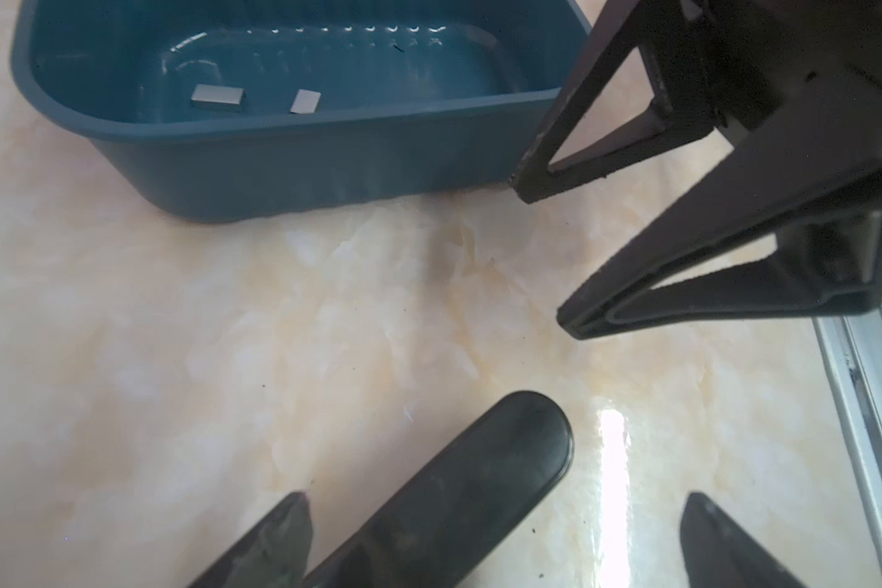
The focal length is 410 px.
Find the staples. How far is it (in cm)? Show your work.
Location: (217, 97)
Endpoints: (191, 95), (242, 100)
Size in pixels = sqrt((242 - 191)^2 + (100 - 95)^2) = 51 px
Real size: about 2.7 cm
Depth = focal length * real size / size in pixels = 410 * 2.7 / 51 = 21.7 cm
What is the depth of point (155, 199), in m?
0.180
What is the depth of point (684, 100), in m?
0.148
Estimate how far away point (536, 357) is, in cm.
19.8
